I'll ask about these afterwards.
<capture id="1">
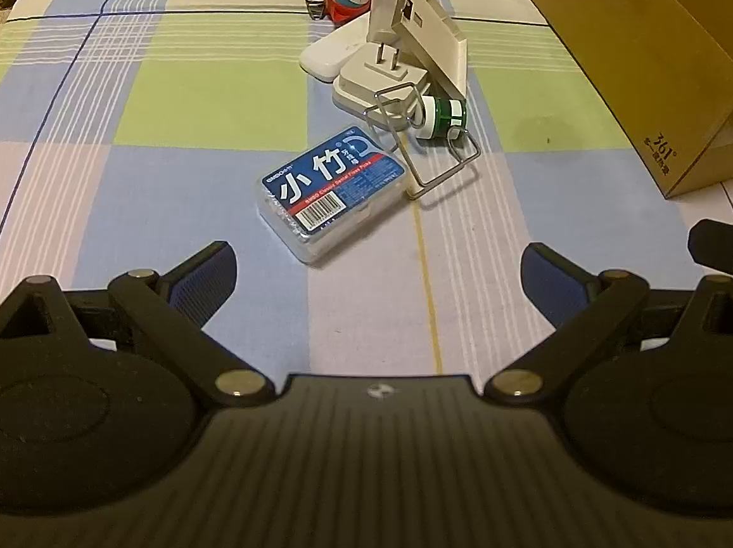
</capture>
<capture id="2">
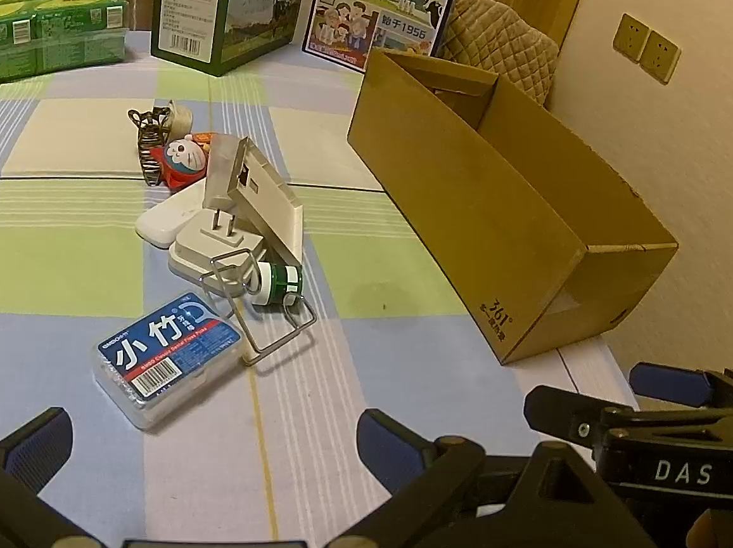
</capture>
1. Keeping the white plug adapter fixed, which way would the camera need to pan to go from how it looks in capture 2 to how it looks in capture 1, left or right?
left
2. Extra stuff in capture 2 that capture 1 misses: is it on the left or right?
right
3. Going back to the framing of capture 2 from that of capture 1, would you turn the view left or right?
right
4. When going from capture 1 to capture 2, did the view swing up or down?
up
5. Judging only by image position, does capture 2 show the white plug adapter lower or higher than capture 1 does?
lower
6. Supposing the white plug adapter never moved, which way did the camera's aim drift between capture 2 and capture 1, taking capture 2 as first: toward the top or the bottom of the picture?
the bottom
